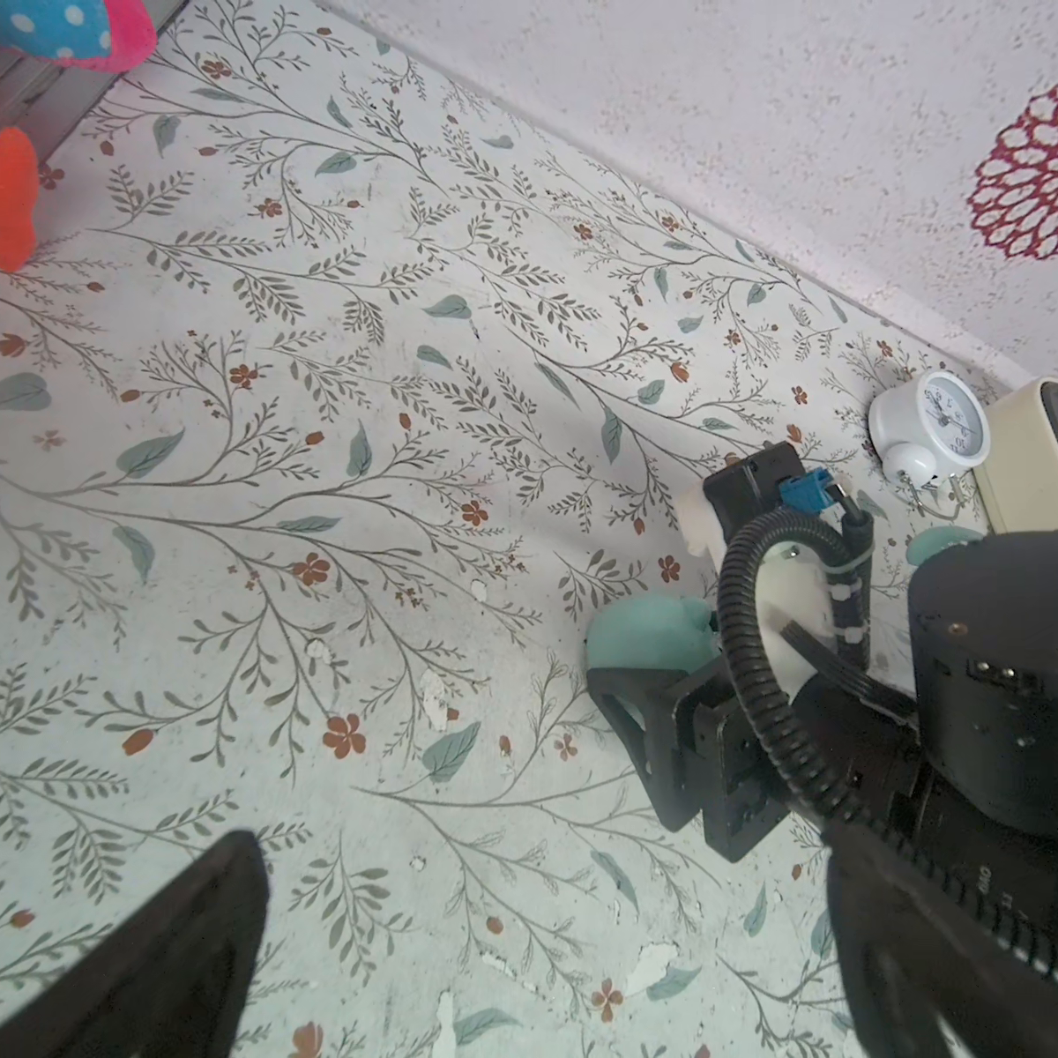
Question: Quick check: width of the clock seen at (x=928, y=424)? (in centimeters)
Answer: 9.8 centimeters.

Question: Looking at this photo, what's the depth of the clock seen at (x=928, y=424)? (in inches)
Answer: 18.0 inches.

